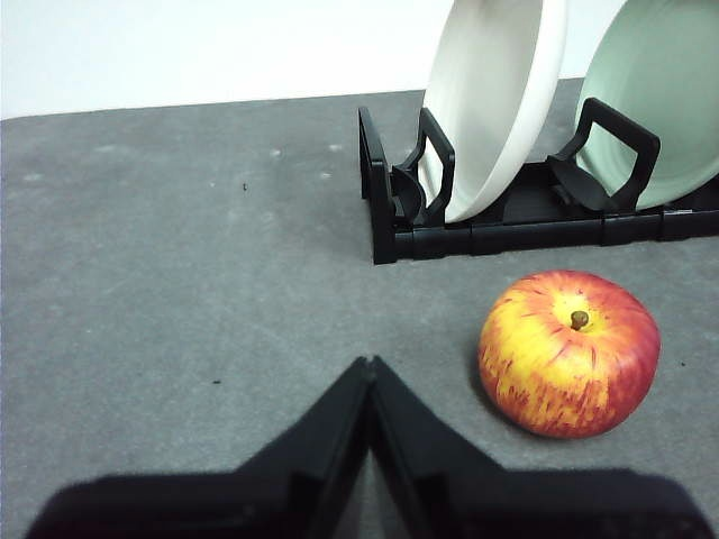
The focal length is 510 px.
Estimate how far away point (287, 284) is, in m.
0.349
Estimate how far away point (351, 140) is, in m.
0.569
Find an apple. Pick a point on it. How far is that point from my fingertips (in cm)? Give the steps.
Where the fingertips would meet: at (371, 392), depth: about 12.3 cm
Apple: at (570, 352), depth: about 20.8 cm
Forward = object depth - fingertip depth = 20.8 - 12.3 = 8.5 cm
Right of the fingertips: about 8.1 cm
Down from the fingertips: about 0.4 cm
Total distance = sqrt(forward^2 + right^2 + down^2) = sqrt(8.5^2 + 8.1^2 + 0.4^2) = 11.7 cm
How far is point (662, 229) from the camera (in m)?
0.375
